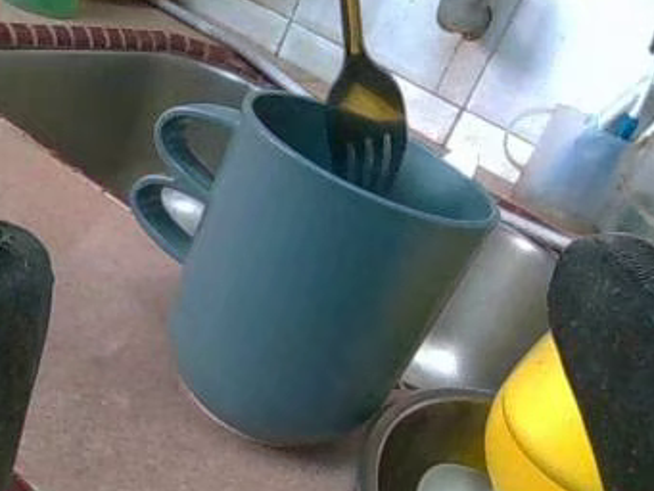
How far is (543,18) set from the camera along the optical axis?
66.0 centimetres

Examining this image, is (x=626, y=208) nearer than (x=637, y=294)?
No

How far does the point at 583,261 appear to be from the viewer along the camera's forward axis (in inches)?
3.91

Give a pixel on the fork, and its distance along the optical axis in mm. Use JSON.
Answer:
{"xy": [359, 66], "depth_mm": 263}

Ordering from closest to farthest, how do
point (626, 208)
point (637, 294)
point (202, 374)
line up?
point (637, 294)
point (202, 374)
point (626, 208)

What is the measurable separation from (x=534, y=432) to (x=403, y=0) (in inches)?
23.52

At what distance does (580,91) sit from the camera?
25.94 inches

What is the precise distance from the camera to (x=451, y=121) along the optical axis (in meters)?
0.71

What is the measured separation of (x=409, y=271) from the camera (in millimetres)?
221

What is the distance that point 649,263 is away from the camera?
91 mm

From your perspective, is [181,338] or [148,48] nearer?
[181,338]

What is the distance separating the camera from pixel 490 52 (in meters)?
0.68

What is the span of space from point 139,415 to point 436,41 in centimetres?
54.2

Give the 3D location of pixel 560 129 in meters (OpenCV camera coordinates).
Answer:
(0.179, -0.090, 0.616)

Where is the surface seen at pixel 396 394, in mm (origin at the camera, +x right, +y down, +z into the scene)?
(28, 61, 326)

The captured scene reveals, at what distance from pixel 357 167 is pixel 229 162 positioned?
60 mm

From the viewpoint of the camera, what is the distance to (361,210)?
20.8 cm
